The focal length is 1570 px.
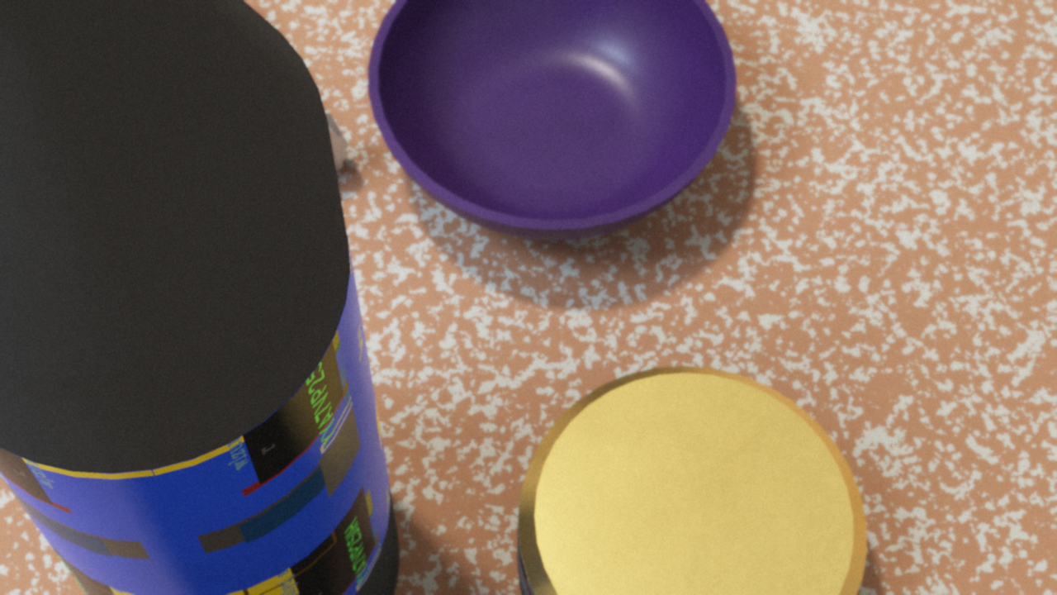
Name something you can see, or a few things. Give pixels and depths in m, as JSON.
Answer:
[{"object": "bowl", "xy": [552, 107], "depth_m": 0.475}]

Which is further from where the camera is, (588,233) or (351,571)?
(588,233)

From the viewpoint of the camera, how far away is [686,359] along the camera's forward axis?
0.438m

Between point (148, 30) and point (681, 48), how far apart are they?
282 mm

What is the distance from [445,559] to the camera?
0.409 meters

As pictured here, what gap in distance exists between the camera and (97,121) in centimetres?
20.5

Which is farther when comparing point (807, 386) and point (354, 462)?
point (807, 386)

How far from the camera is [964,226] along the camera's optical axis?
1.511 ft

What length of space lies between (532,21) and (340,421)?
220 millimetres

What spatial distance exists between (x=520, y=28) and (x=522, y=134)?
1.43 inches

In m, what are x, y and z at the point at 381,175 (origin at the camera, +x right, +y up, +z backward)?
(-0.044, 0.036, -0.467)

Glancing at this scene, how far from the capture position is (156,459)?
0.256 m

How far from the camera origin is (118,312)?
0.222 meters

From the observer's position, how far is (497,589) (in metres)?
0.405

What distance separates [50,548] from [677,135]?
21.0cm

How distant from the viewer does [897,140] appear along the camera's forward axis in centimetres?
47.5

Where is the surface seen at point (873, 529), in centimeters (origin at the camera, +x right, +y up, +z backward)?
(9.1, -6.1, -41.4)

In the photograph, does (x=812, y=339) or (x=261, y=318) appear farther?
(x=812, y=339)
